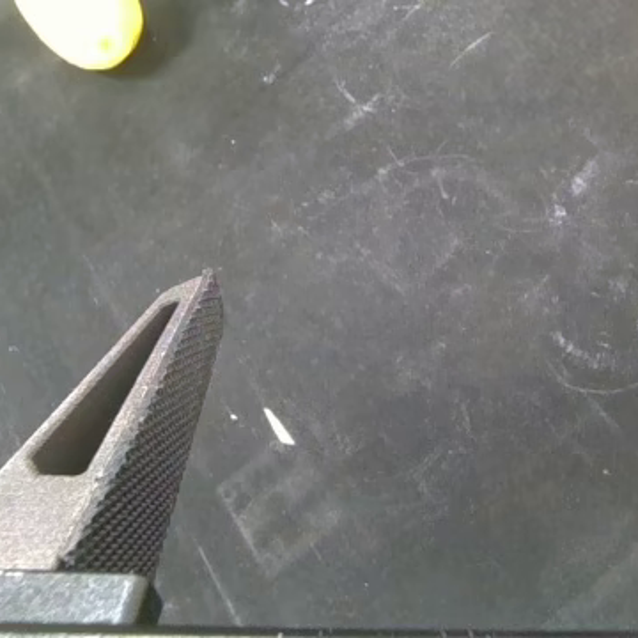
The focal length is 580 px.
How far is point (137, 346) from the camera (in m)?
0.111
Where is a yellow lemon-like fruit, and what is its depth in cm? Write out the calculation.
Pixel: (91, 29)
Opposite edges: (38, 35), (139, 35)
Size in pixels = 139 - 38 = 101 px
Actual size: about 5.5 cm
Distance = focal length * actual size / size in pixels = 580 * 5.5 / 101 = 31.6 cm
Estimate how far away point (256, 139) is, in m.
0.317
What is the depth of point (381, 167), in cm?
29.1
